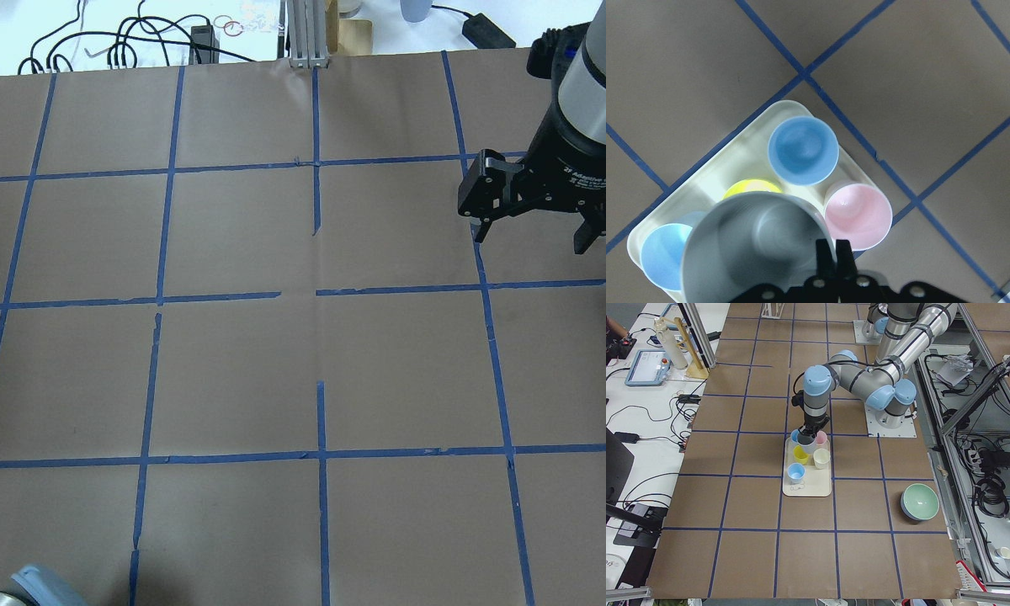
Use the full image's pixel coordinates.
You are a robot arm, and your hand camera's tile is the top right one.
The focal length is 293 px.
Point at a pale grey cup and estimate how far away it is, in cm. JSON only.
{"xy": [752, 253], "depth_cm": 20.9}
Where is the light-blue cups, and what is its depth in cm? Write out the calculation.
Position in the image: (663, 256)
Edges: (655, 285), (676, 220)
Apparent size = sqrt((676 - 655)^2 + (285 - 220)^2) = 68 px
Actual size: about 7.4 cm
Distance from the camera = focal length * actual size / apparent size = 293 * 7.4 / 68 = 31.9 cm
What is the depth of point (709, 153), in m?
0.378
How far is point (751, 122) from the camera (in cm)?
37.5
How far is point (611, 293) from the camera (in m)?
0.391
